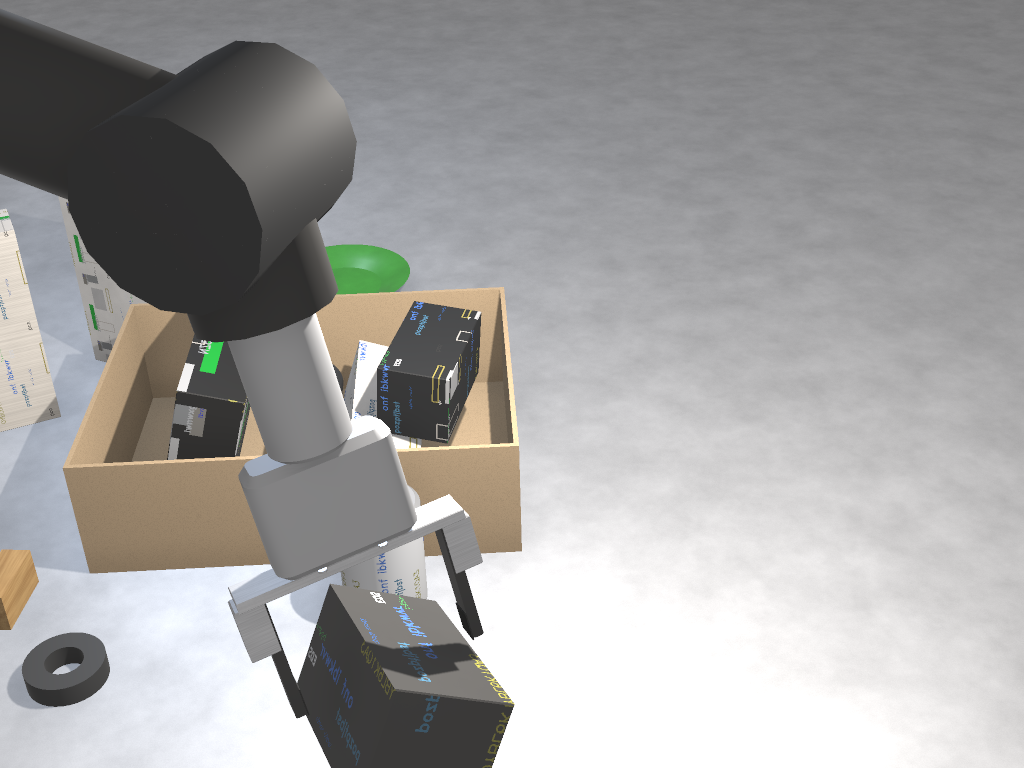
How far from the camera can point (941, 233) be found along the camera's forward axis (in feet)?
5.763

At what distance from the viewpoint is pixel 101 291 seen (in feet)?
4.805

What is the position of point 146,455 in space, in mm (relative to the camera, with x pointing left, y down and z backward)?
(381, 75, -1355)

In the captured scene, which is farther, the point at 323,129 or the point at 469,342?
the point at 469,342

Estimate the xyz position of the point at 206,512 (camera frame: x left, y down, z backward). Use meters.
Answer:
(0.275, 0.116, -1.170)

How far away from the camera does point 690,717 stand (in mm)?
1033

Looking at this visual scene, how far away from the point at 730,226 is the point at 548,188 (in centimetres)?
28.6

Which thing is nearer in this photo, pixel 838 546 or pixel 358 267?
pixel 838 546

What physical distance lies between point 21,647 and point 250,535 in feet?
0.705

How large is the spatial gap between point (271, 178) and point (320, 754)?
586 mm

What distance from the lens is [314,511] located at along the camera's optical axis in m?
0.660

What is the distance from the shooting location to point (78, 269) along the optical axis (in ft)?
4.798

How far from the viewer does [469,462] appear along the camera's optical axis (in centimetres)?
115.5

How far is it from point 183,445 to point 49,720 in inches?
10.26

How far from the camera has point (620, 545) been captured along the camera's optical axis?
121.6 cm

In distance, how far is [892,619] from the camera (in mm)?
1122

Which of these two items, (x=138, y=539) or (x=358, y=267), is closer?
(x=138, y=539)

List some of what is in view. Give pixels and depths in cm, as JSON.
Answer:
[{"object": "block", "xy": [15, 584], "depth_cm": 114.5}, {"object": "box", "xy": [399, 686], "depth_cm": 65.7}]
